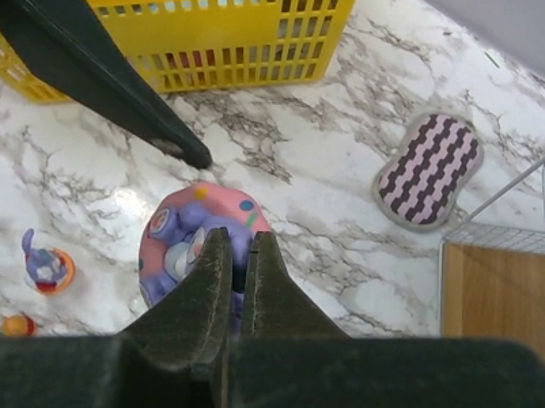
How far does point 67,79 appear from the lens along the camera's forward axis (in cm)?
16.5

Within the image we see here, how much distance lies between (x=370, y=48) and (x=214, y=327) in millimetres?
678

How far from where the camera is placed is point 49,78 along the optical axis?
0.17 m

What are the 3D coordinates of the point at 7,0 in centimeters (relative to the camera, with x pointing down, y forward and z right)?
(-5.3, 13.5, -6.9)

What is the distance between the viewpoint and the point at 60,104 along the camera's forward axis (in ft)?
2.22

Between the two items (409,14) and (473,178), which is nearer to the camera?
(473,178)

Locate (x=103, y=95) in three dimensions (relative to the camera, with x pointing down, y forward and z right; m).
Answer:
(-0.033, 0.162, -0.052)

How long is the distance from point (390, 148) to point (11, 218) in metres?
0.47

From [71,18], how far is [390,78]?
0.60 metres

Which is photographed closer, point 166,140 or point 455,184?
point 166,140

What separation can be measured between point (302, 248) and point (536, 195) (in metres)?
0.29

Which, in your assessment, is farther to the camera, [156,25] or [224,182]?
[224,182]

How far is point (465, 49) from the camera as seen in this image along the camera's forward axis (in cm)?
70.6

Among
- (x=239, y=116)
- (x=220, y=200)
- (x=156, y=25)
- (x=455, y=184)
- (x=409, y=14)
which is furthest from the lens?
(x=409, y=14)

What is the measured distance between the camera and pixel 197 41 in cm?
55.3

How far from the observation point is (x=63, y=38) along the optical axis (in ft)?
0.46

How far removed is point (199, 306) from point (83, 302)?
55.5cm

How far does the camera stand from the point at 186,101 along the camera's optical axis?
2.228 feet

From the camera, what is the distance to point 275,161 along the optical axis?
653 mm

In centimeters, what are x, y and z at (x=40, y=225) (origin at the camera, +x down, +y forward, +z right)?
(2.4, 62.7, -27.4)

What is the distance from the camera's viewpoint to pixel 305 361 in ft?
0.11

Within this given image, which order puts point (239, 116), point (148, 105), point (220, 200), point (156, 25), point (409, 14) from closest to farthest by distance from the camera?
point (148, 105), point (220, 200), point (156, 25), point (239, 116), point (409, 14)
